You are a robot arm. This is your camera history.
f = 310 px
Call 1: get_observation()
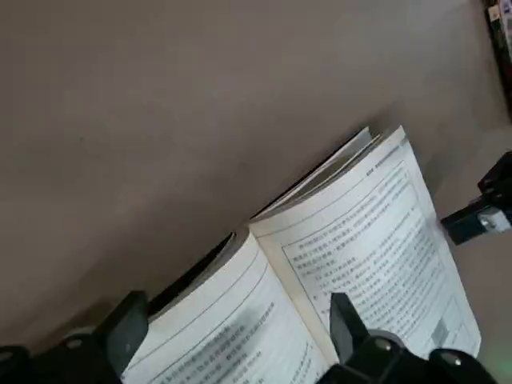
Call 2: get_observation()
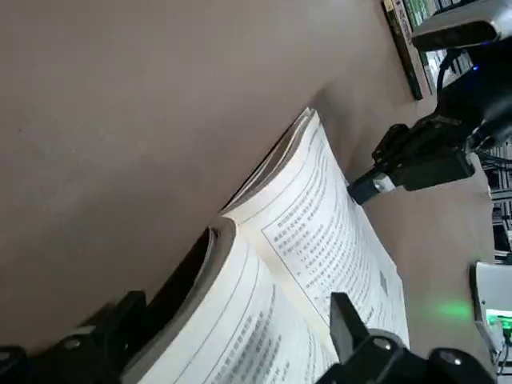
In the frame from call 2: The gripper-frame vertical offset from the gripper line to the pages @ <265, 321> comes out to 0.018 m down.
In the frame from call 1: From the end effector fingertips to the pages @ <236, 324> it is 0.018 m.
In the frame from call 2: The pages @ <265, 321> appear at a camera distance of 0.166 m.
